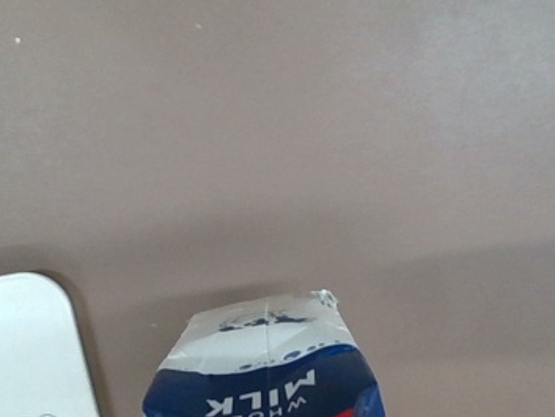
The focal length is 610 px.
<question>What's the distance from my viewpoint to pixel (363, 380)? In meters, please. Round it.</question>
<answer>The depth is 0.15 meters.</answer>
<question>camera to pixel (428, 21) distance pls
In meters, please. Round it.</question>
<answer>0.42 meters or so.</answer>
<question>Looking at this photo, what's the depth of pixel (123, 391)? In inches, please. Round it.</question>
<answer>19 inches from the camera.</answer>
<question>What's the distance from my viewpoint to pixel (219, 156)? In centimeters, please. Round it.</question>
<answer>About 45 centimeters.</answer>
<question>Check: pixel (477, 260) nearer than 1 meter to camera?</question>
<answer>Yes.</answer>
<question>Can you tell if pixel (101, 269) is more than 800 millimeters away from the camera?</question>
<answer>No.</answer>
